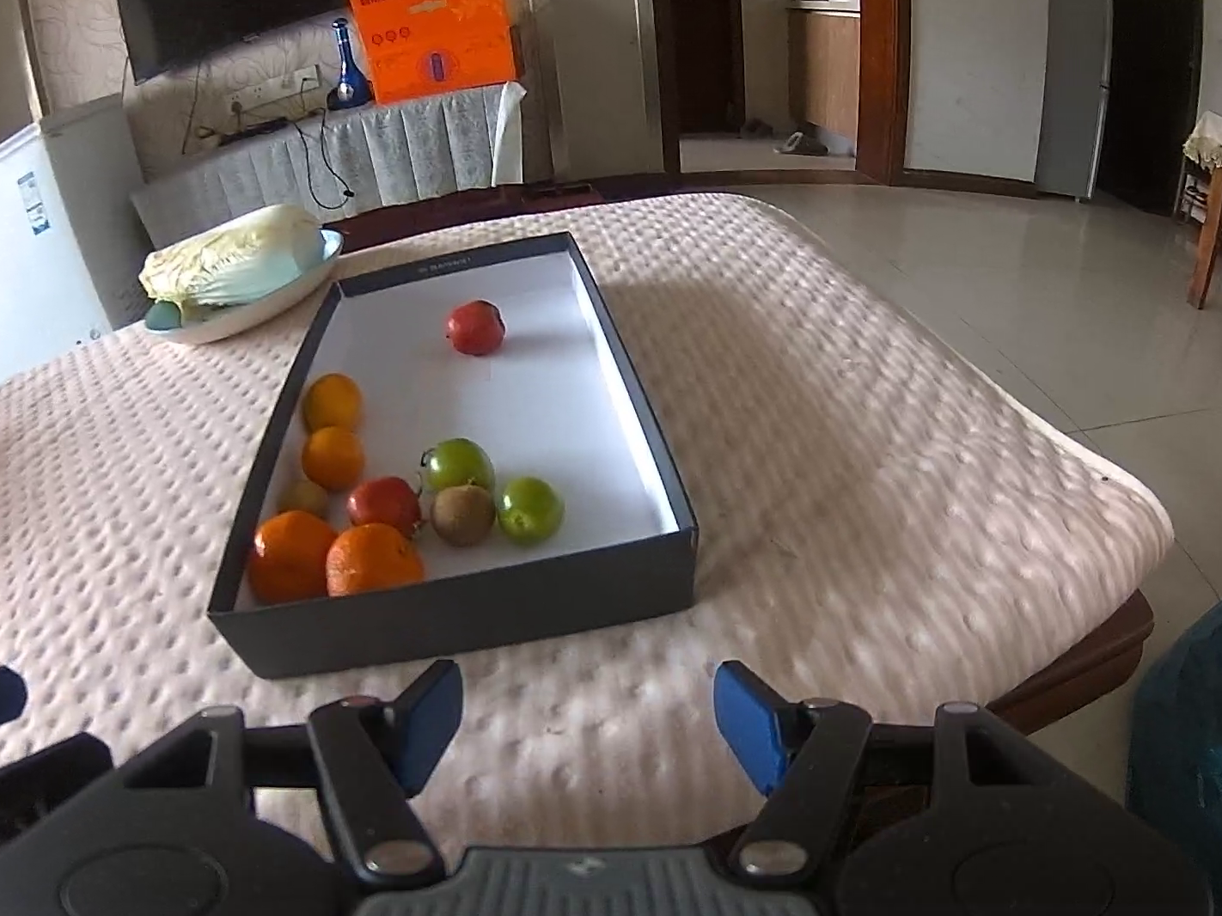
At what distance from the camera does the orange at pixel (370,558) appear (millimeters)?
about 216 mm
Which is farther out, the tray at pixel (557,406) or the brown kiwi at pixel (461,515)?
the tray
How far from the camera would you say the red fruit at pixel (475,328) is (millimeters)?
about 360 mm
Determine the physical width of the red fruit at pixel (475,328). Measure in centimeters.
about 3 cm
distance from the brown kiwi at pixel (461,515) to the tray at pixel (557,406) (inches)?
about 4 in
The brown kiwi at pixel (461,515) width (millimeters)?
about 26 mm
